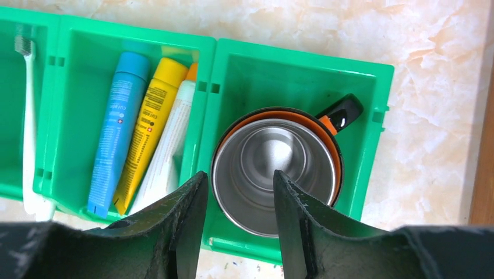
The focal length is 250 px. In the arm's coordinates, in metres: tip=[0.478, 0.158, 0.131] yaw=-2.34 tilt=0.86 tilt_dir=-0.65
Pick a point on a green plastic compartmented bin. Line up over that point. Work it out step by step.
Green plastic compartmented bin: pixel (254, 77)
Going straight down, the gripper lands at: (245, 170)
Gap right in the picture ≈ 0.001 m
Gap up in the picture ≈ 0.078 m
Picture right, in the arm's axes = (cos(yaw), sin(yaw)) = (cos(-2.34), sin(-2.34)) = (-0.696, -0.718)
Picture up, in the arm's axes = (-sin(yaw), cos(yaw)) = (0.718, -0.696)
Move = gap right × picture right + gap up × picture up = 0.001 × (-0.696, -0.718) + 0.078 × (0.718, -0.696) = (0.055, -0.055) m
New position = tip + move = (0.478, 0.158) + (0.055, -0.055) = (0.533, 0.103) m
Length of the move = √(0.055² + (-0.055)²) = 0.078 m
Lined up before the move (within 0.02 m)? 0.078 ≥ 0.02, so no
